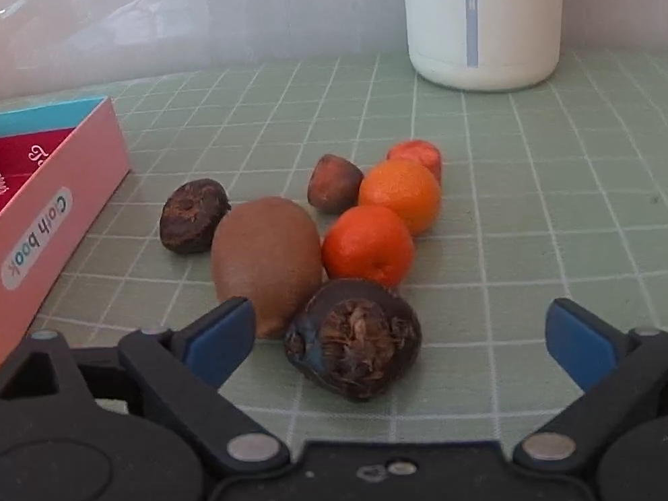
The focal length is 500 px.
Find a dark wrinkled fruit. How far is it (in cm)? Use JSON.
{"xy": [355, 338], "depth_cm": 16.1}
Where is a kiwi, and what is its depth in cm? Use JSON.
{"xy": [267, 260], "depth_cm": 18.4}
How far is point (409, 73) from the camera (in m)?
0.426
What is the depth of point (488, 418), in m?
0.164
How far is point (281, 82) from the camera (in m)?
0.431
